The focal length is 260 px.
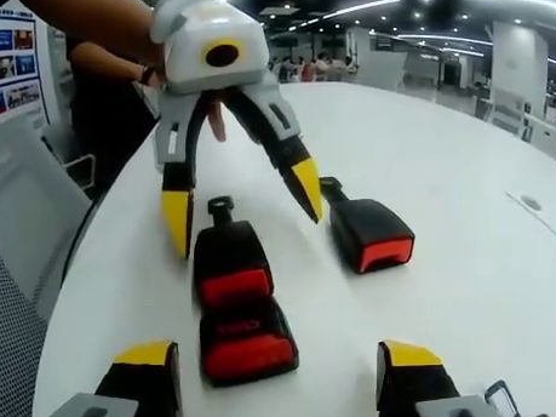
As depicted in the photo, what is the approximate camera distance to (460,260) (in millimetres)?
193

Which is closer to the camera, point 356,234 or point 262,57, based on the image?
point 262,57

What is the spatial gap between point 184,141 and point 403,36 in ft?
21.841

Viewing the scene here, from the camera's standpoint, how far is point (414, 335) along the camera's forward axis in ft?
0.463

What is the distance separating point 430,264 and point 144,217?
0.326 meters

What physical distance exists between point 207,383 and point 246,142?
462mm

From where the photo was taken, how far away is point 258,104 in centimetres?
20.4

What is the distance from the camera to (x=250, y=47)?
0.155 metres

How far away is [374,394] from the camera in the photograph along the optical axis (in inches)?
4.38

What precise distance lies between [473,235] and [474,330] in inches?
4.97

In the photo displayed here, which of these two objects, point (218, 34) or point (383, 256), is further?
point (383, 256)

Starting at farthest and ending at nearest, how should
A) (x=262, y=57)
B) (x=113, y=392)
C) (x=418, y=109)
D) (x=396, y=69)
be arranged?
(x=396, y=69)
(x=418, y=109)
(x=262, y=57)
(x=113, y=392)

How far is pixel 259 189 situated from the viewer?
33.0 centimetres

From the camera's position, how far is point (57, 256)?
8.75 inches

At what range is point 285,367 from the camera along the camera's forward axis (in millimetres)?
125

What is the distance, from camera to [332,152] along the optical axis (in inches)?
16.96

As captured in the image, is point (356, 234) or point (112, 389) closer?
point (112, 389)

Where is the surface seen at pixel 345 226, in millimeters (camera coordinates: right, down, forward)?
(58, 14, 211)

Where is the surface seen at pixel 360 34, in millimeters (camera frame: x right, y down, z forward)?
(2010, -4278, 4947)

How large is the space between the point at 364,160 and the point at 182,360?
370mm

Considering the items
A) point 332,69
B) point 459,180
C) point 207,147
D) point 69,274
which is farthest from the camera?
point 332,69

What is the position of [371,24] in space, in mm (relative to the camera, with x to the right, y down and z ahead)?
(2264, -4503, 4716)

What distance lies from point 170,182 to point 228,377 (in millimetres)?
148
